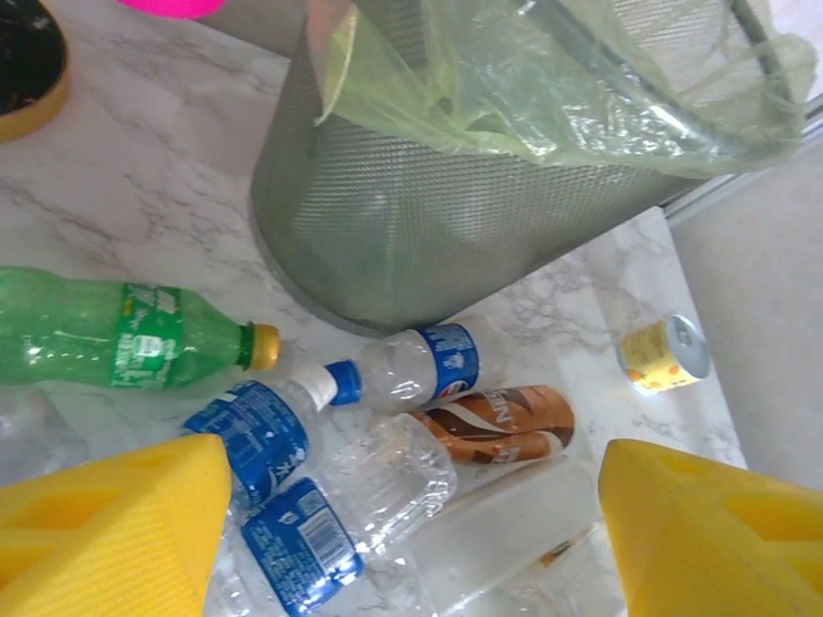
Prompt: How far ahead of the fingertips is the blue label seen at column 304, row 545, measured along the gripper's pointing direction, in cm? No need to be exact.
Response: 10 cm

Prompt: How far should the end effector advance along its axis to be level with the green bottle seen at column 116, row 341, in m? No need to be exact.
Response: 0.15 m

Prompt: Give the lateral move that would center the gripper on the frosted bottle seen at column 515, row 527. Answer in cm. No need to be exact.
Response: 7 cm to the right

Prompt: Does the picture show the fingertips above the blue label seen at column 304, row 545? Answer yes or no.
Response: yes

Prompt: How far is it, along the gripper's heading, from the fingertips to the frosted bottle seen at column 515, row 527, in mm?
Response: 162 mm

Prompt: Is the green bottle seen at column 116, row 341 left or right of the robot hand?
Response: left

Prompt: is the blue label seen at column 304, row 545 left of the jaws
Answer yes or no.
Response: yes

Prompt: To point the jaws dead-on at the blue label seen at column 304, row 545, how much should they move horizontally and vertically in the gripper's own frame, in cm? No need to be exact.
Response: 6 cm to the left / 16 cm down

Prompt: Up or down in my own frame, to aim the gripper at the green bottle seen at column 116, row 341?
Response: down

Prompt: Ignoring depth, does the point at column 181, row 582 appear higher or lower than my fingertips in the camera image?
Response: lower

